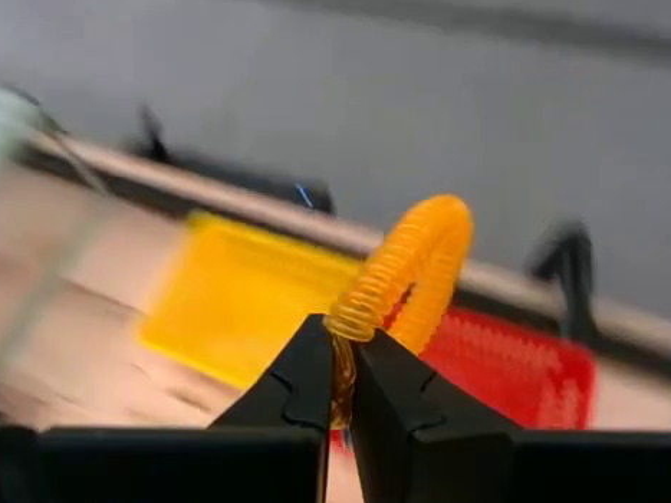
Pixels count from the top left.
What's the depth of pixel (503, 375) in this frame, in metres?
0.361m

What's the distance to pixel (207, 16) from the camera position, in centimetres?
184.3cm

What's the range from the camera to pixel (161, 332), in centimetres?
35.4cm

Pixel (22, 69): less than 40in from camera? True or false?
false

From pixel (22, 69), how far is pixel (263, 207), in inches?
77.1in

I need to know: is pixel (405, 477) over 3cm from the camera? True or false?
true

